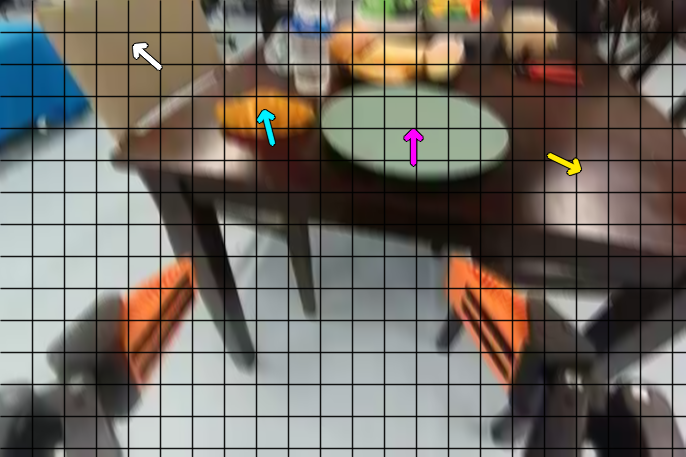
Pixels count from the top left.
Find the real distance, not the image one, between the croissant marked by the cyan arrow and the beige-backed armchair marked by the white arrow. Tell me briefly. Approximately 506 mm.
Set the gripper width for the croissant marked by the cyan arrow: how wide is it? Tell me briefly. That'd be about 61 mm.
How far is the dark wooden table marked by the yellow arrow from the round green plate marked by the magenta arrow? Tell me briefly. They're about 207 mm apart.
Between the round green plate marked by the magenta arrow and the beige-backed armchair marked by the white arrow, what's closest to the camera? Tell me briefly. That would be the round green plate.
